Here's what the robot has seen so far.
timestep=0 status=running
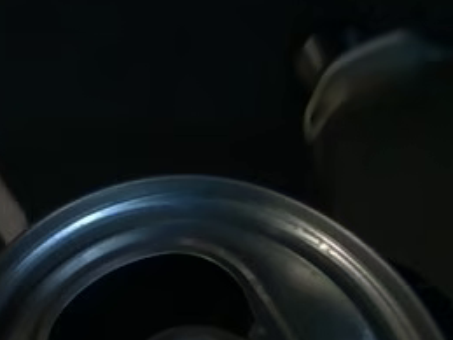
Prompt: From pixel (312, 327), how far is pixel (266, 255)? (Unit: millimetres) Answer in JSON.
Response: {"value_mm": 10}

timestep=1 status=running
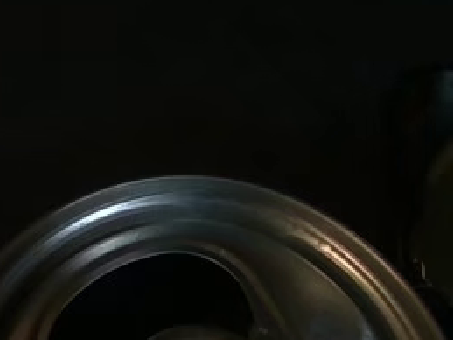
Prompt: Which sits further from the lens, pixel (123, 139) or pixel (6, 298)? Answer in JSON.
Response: {"value": "pixel (123, 139)"}

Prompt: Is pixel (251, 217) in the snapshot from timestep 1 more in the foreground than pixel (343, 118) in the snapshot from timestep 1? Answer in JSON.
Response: {"value": true}

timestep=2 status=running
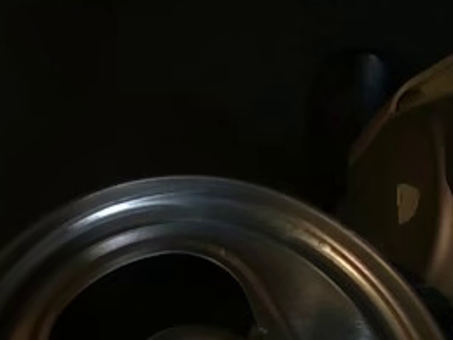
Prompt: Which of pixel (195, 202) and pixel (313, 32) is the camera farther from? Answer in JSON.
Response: {"value": "pixel (313, 32)"}

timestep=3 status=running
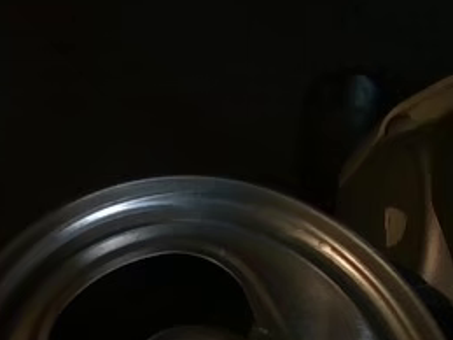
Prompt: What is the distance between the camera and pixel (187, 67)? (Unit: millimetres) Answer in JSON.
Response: {"value_mm": 589}

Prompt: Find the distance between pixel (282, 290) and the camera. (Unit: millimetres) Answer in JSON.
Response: {"value_mm": 77}

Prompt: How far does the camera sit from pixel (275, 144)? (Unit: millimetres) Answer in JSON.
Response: {"value_mm": 597}

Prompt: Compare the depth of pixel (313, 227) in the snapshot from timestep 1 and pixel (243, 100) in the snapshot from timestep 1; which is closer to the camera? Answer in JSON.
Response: {"value": "pixel (313, 227) in the snapshot from timestep 1"}

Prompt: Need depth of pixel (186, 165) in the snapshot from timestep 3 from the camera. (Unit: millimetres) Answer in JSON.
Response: {"value_mm": 601}

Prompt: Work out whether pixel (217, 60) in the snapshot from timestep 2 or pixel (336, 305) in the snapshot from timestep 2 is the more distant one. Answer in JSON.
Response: {"value": "pixel (217, 60) in the snapshot from timestep 2"}

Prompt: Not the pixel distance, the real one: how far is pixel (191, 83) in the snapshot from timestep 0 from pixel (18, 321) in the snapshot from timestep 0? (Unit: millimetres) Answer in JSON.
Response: {"value_mm": 412}

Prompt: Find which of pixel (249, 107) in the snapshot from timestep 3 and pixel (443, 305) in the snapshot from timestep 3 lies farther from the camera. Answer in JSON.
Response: {"value": "pixel (249, 107) in the snapshot from timestep 3"}

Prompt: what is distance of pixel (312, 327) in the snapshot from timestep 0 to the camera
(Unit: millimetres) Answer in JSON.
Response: {"value_mm": 78}

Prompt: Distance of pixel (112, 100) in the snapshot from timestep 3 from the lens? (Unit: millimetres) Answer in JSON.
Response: {"value_mm": 594}

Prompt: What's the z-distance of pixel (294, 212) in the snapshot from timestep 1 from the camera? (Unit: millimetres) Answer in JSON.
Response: {"value_mm": 80}

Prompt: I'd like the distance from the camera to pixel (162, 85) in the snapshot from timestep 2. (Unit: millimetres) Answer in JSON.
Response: {"value_mm": 595}

